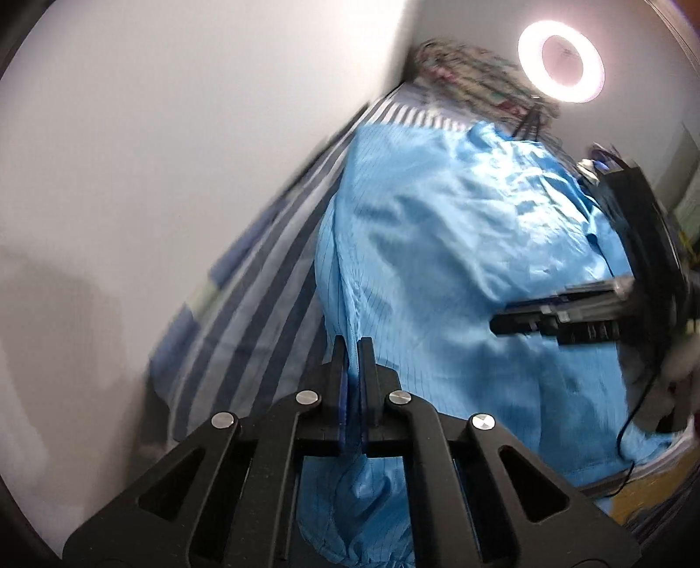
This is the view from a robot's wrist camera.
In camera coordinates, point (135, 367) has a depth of 135 millimetres.
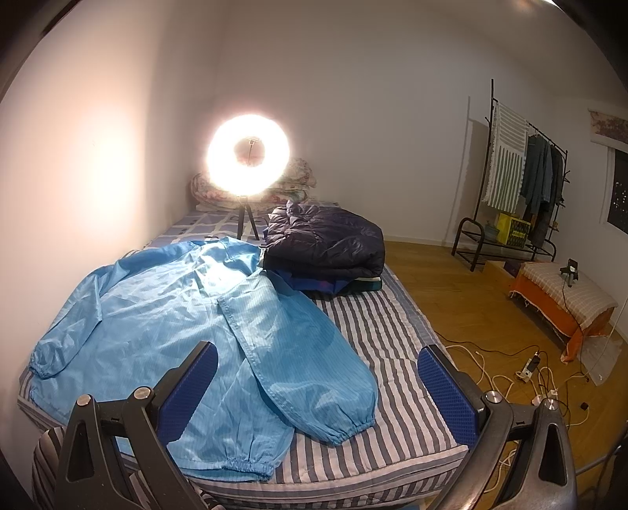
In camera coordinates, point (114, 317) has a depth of 422 millimetres.
